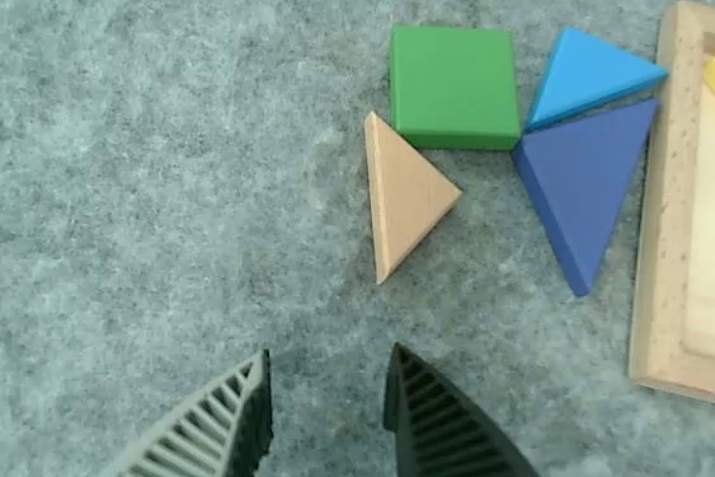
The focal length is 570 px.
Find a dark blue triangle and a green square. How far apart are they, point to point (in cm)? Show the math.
Dark blue triangle: pixel (573, 165), depth ≈ 16.2 cm
Green square: pixel (452, 73), depth ≈ 16.2 cm
Gap across the image ≈ 4.3 cm
Depth gap = 16.2 − 16.2 = 0.0 cm
Distance = √(gap across the image² + depth gap²) = √(4.3² + 0.0²) = 4.3 cm
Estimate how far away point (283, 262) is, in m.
0.15
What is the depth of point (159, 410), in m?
0.14
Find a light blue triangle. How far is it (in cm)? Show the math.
Location: (591, 73)
Edge pixels: (570, 28), (598, 104)
Span in pixels = √((598 − 570)² + (104 − 28)²) = 81 px
Real span ≈ 2.5 cm
Depth = focal length × real span / span in pixels = 570 × 2.5 / 81 = 17.6 cm
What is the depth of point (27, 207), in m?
0.15
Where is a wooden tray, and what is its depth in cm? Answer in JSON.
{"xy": [686, 324], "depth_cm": 16.1}
